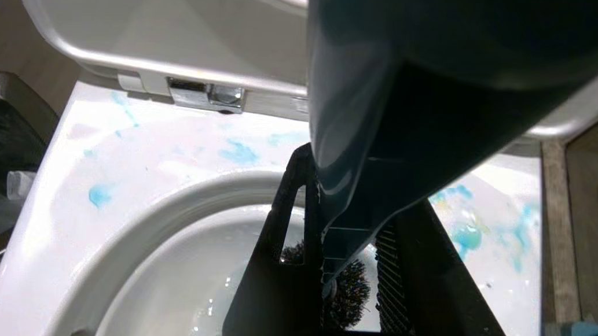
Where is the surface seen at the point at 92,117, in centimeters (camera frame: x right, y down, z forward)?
(-17.0, -4.2, 31.0)

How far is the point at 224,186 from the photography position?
30.4 cm

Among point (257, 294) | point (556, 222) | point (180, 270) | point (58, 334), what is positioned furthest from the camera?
point (556, 222)

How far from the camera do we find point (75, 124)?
1.006 feet

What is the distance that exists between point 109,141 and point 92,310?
0.432 ft

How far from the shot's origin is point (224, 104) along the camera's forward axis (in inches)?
12.19

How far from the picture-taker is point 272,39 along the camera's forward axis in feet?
0.80

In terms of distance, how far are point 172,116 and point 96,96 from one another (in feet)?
0.22

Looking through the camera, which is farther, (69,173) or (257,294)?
(69,173)

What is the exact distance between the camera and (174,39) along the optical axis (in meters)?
0.26

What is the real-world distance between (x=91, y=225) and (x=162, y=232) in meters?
0.05

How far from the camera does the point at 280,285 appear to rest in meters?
0.08

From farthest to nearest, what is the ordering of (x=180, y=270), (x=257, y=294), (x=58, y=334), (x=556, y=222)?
(x=556, y=222)
(x=180, y=270)
(x=58, y=334)
(x=257, y=294)

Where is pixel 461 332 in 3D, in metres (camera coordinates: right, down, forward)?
(0.031, 0.031, 0.068)

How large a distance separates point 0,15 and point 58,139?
0.42 metres

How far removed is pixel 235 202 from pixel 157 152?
0.258 ft

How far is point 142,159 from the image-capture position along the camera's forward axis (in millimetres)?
298

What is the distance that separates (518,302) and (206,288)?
284 millimetres

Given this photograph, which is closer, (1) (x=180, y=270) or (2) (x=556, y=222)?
(1) (x=180, y=270)

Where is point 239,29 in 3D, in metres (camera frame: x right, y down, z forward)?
(-0.038, -0.090, 0.243)

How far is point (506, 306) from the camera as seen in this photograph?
0.868ft

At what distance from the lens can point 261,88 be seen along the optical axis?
28.8 cm

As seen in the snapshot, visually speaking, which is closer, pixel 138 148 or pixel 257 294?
pixel 257 294
